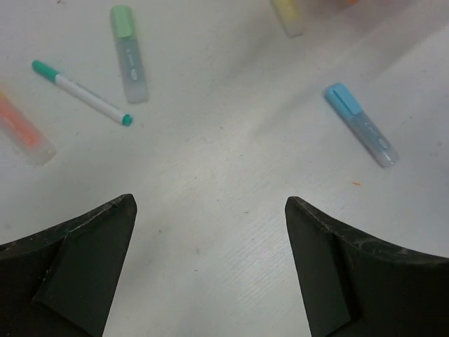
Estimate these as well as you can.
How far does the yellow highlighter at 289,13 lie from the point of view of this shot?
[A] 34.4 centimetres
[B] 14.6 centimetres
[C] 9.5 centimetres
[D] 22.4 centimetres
A
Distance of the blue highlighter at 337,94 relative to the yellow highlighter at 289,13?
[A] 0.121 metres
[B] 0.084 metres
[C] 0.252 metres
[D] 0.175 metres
A
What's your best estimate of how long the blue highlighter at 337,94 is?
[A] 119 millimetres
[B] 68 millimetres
A
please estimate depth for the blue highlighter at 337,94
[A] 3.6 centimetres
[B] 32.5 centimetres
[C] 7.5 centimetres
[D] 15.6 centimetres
B
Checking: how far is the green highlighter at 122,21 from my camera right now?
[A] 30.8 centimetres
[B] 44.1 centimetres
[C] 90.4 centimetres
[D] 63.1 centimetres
A
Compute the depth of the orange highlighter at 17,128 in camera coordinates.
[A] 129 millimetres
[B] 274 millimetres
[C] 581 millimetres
B
